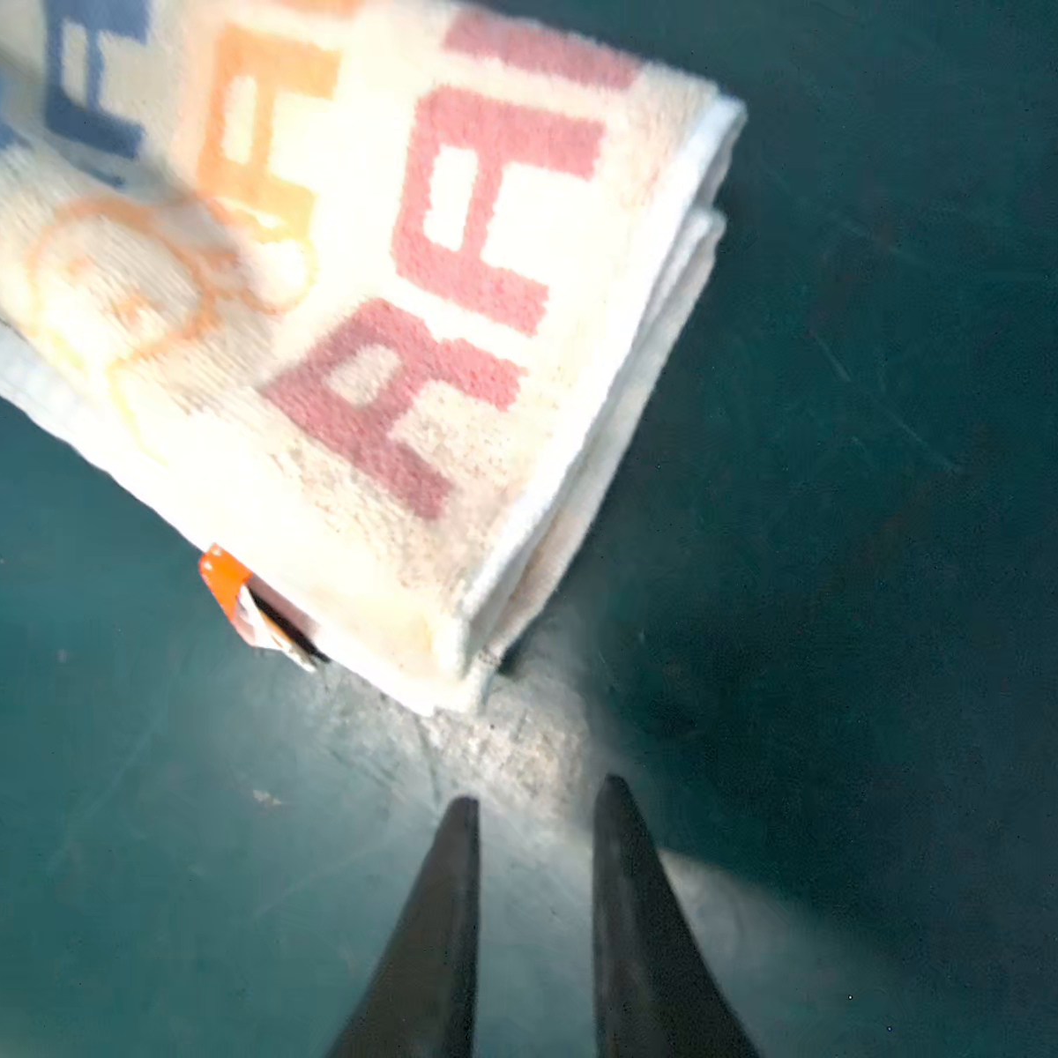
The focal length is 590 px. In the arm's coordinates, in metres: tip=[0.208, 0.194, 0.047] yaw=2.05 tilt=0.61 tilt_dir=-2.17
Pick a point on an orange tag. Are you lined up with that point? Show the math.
Orange tag: at (224, 574)
Going straight down, the gripper lands at: (557, 746)
Gap right in the image ≈ -0.068 m
Gap up in the image ≈ 0.036 m
Image right, in the arm's axes = (cos(yaw), sin(yaw)) = (cos(2.05), sin(2.05)) = (-0.461, 0.887)
Image up, in the arm's axes = (-sin(yaw), cos(yaw)) = (-0.887, -0.461)
Move = gap right * image right + gap up * image up = -0.068 * (-0.461, 0.887) + 0.036 * (-0.887, -0.461) = (-0.001, -0.077) m
Target = tip + move = (0.208, 0.194) + (-0.001, -0.077) = (0.207, 0.117) m
Distance to move = sqrt((-0.001)^2 + (-0.077)^2) = 0.077 m
Lined up (within 0.02 m)? 0.077 >= 0.02, so no
